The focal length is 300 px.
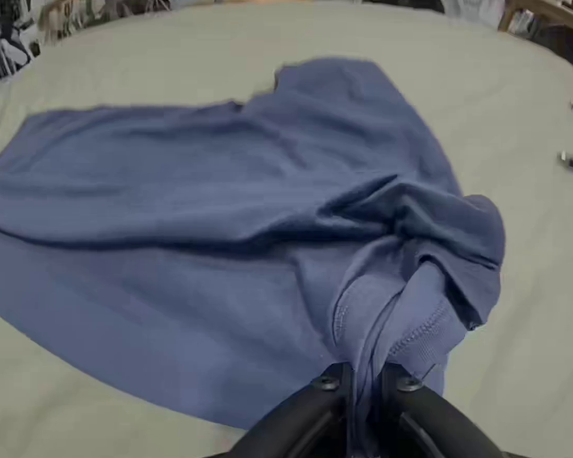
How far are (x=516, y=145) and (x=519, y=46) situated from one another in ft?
2.033

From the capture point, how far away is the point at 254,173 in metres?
0.222

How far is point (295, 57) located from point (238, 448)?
449mm

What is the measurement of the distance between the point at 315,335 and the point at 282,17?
0.693 meters

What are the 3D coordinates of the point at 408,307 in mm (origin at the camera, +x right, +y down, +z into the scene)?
(53, 35, 120)

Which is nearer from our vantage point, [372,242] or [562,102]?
[372,242]

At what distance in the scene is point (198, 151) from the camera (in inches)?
9.65

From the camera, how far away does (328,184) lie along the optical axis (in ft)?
0.620

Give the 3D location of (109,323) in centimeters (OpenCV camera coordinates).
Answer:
(-11.3, 5.5, 16.1)

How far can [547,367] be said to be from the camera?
11.9 cm

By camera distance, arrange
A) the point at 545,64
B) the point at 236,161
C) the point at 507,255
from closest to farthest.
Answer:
the point at 507,255 < the point at 236,161 < the point at 545,64

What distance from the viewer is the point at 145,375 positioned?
14.4cm

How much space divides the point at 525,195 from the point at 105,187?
37.0cm

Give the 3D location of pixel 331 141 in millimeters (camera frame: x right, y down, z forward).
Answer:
(34, -71, 234)

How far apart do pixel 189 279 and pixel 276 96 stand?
19.3 cm

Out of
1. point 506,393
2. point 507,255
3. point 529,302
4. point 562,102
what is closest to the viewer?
point 506,393

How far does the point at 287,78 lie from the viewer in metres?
0.298

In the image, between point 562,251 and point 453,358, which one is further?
point 562,251

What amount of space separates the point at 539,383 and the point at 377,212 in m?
0.150

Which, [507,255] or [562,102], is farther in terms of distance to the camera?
[562,102]

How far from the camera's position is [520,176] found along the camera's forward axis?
216 millimetres

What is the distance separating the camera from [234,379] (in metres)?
0.137

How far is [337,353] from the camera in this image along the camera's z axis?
0.403 feet
